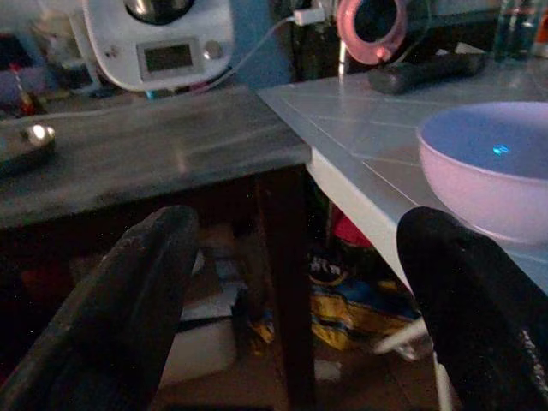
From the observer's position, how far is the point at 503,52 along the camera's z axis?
647mm

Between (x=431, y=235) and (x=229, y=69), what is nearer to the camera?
(x=431, y=235)

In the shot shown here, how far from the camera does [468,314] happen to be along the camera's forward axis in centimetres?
6.7

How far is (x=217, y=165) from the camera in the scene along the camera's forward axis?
393 millimetres

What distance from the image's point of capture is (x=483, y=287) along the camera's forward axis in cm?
6.3

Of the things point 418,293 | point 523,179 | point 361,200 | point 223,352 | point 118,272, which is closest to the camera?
point 118,272

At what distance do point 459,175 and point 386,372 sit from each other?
32.01 inches

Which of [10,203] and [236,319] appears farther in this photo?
[236,319]

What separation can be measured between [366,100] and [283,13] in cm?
41.1

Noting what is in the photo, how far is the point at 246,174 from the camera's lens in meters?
0.401

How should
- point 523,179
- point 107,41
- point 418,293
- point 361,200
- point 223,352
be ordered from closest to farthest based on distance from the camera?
point 418,293 < point 523,179 < point 361,200 < point 107,41 < point 223,352

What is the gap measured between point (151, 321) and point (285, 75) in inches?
36.22

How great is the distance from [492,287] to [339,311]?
882mm

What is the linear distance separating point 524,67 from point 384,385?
0.749 metres

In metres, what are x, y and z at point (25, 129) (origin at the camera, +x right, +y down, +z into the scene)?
(-0.358, -0.108, 0.486)

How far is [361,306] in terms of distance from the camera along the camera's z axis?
0.881m

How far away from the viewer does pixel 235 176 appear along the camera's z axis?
0.398 meters

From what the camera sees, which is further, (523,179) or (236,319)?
(236,319)

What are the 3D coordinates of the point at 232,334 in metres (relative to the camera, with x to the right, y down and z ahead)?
(-0.119, 0.340, 0.913)

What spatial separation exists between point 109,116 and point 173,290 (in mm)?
633

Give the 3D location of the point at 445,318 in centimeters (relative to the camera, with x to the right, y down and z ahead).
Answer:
(3.7, 2.5, 7.5)

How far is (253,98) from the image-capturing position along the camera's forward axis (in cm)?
63.4

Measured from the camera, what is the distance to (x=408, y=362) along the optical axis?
88.3 centimetres
